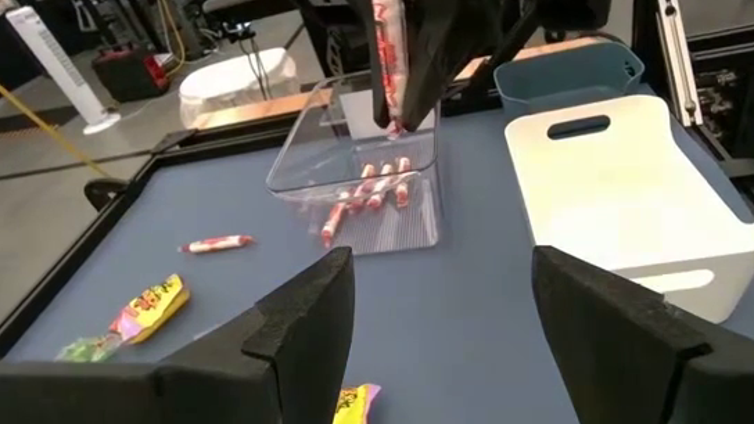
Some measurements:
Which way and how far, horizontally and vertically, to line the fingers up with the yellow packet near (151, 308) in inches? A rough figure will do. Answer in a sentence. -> Move 10 inches left and 8 inches down to align with the yellow packet near (151, 308).
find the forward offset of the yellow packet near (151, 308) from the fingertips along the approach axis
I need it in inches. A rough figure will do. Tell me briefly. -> 11 inches forward.
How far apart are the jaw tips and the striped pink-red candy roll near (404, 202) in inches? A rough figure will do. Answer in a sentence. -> The fingertips are 11 inches from the striped pink-red candy roll near (404, 202).
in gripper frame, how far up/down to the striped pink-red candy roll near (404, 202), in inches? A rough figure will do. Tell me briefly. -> Move 3 inches down.
